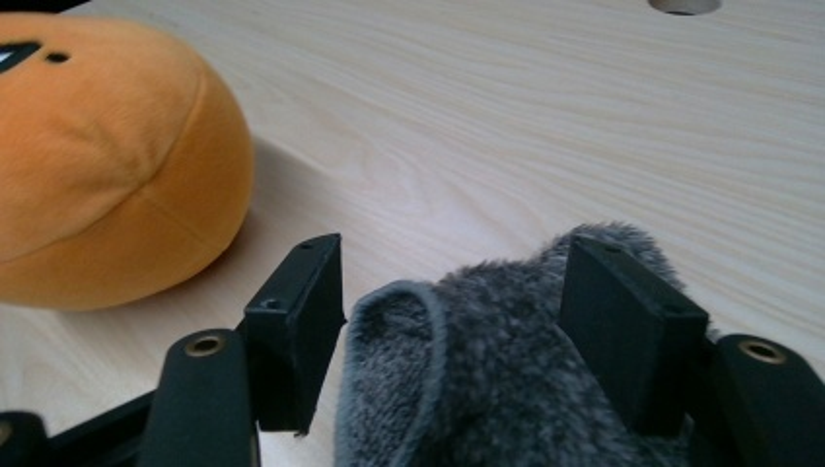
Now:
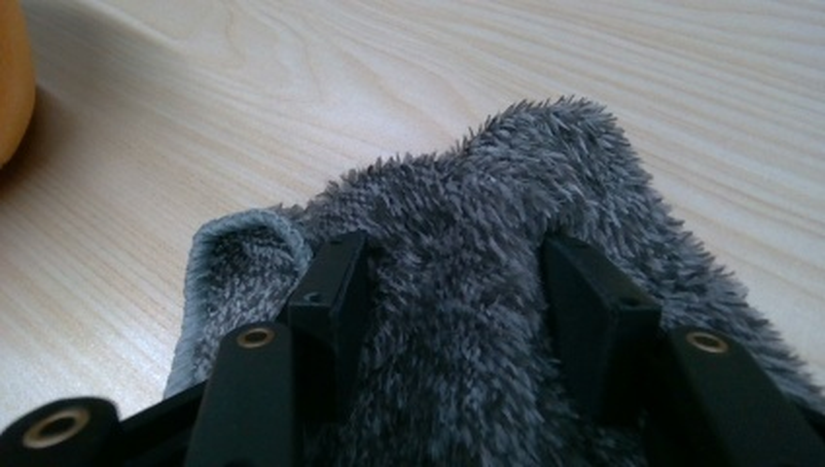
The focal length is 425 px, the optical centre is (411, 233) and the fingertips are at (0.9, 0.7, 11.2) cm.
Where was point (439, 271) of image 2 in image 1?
[523, 345]
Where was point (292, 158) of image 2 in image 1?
[410, 257]
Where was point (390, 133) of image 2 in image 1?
[482, 242]
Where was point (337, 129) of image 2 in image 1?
[443, 238]
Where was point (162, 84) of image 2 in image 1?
[319, 199]
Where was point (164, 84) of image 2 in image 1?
[320, 200]
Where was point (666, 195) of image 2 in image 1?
[702, 302]
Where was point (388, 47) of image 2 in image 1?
[481, 178]
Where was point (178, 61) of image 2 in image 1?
[329, 183]
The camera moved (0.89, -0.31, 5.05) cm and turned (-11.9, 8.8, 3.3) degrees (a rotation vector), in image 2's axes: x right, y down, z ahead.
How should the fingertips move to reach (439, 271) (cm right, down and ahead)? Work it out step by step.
Match in image 1: (523, 345)
Lens distortion: small
Corrected for the turn = (523, 345) rotated by (11.9, -8.8, -3.3) degrees = (456, 248)
Parallax in y = 248 − 271 = -23 px
Pixels from centre = 248 − 233 = 15 px
Depth = (focal length × move down − pixels from centre × move ahead) / parallax = (425 × (-0.31) − 15 × 5.05) / (-23) = (-131.75 − 75.75) / (-23) = -207.5 / (-23) = 9.0 cm
Right of the camera = (x − centre x) × depth / focal length = (439 − 411) × 9.0 / 425 = 0.6 cm
Down from the camera = (y − centre y) × depth / focal length = (271 − 233) × 9.0 / 425 = 0.8 cm
Offset = (right, down, depth) − fingertips = (0.6, 0.8, 9.0) − (0.9, 0.7, 11.2) = (-0.3, 0.1, -2.2) cm
Would the fingertips close on that exact spot? yes
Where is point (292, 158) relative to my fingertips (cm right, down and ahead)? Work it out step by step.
Match in image 1: (410, 257)
Lens distortion: small
Corrected for the turn = (410, 257) rotated by (11.9, -8.8, -3.3) degrees = (342, 170)
Parallax in x = 342 − 292 = 50 px
Pixels from centre = 342 − 411 = -69 px
Depth = (focal length × move right − pixels from centre × move ahead) / parallax = (425 × 0.89 − (-69) × 5.05) / 50 = (378.25 − (-348.45)) / 50 = 726.7 / 50 = 14.5 cm
Right of the camera = (x − centre x) × depth / focal length = (292 − 411) × 14.5 / 425 = -4.1 cm
Down from the camera = (y − centre y) × depth / focal length = (158 − 233) × 14.5 / 425 = -2.6 cm
Offset = (right, down, depth) − fingertips = (-4.1, -2.6, 14.5) − (0.9, 0.7, 11.2) = (-5.0, -3.3, 3.3) cm
Would the fingertips close on that exact spot? no
